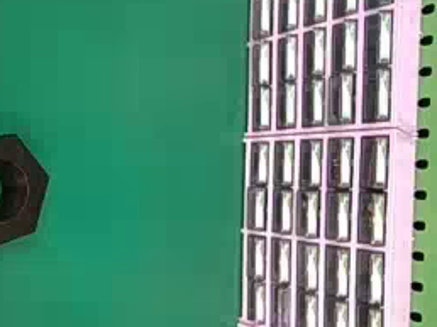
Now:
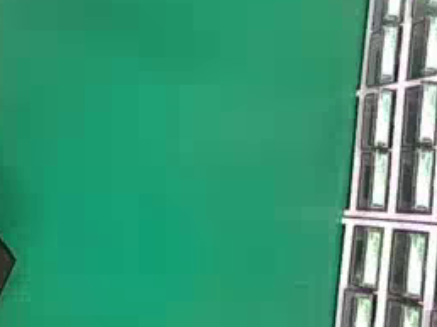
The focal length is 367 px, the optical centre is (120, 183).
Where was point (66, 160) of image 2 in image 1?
[59, 116]
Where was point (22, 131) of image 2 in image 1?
[30, 99]
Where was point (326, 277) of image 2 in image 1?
[235, 181]
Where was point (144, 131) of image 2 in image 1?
[104, 90]
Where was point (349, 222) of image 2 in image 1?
[248, 141]
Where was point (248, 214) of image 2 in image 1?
[178, 141]
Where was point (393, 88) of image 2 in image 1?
[270, 40]
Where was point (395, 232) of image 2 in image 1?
[276, 143]
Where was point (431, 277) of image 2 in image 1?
[297, 169]
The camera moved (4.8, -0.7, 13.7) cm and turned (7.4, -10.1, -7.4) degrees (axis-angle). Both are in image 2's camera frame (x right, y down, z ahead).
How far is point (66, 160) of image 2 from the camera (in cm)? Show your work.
In image 1: (59, 116)
Lens distortion: small
Corrected for the turn = (59, 116) rotated by (-7.4, 10.1, 7.4) degrees = (130, 162)
Shift in x = 130 − 66 = 64 px
Pixels from centre = 130 − 120 = 10 px
Depth = (focal length × move right − pixels from centre × move ahead) / shift = (367 × 4.8 − 10 × 13.7) / 64 = (1761.6 − 137) / 64 = 1624.6 / 64 = 25.4 cm
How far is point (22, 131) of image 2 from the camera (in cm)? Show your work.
In image 1: (30, 99)
Lens distortion: small
Corrected for the turn = (30, 99) rotated by (-7.4, 10.1, 7.4) degrees = (105, 143)
Shift in x = 105 − 22 = 83 px
Pixels from centre = 105 − 120 = -15 px
Depth = (focal length × move right − pixels from centre × move ahead) / shift = (367 × 4.8 − (-15) × 13.7) / 83 = (1761.6 − (-205.5)) / 83 = 1967.1 / 83 = 23.7 cm
